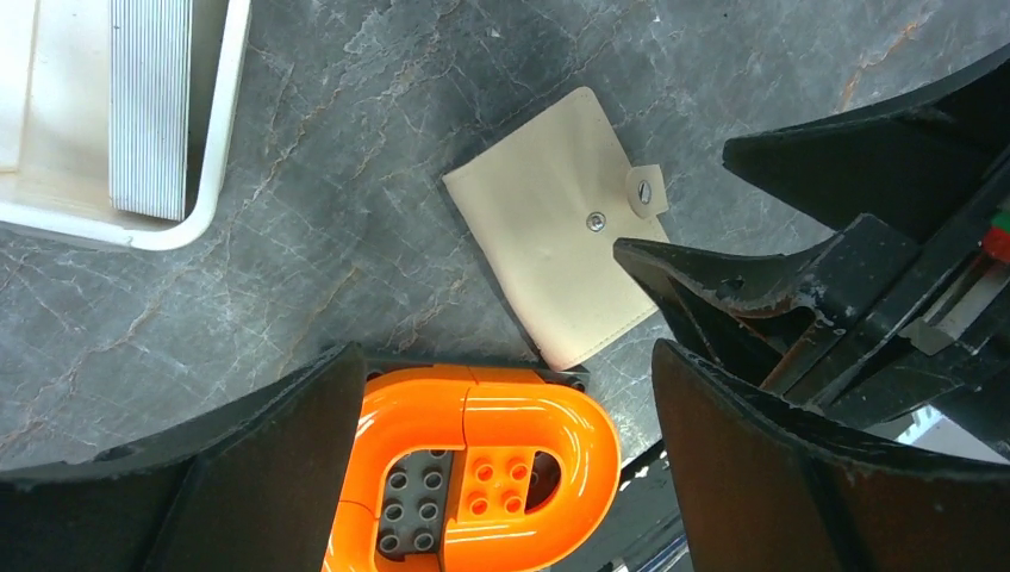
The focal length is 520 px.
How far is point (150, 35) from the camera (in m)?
0.14
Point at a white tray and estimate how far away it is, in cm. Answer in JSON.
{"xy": [54, 36], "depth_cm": 17.2}
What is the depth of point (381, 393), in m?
0.20
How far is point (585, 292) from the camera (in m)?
0.23
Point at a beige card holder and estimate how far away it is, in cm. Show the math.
Position in the image: (552, 196)
Edge pixels: (515, 131), (640, 322)
Span in pixels = √((640 - 515)² + (322 - 131)²) = 228 px
Actual span ≈ 10.4 cm
Depth = focal length · actual span / span in pixels = 520 · 10.4 / 228 = 23.7 cm
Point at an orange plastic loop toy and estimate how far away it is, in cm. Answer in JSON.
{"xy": [485, 414], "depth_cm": 22.4}
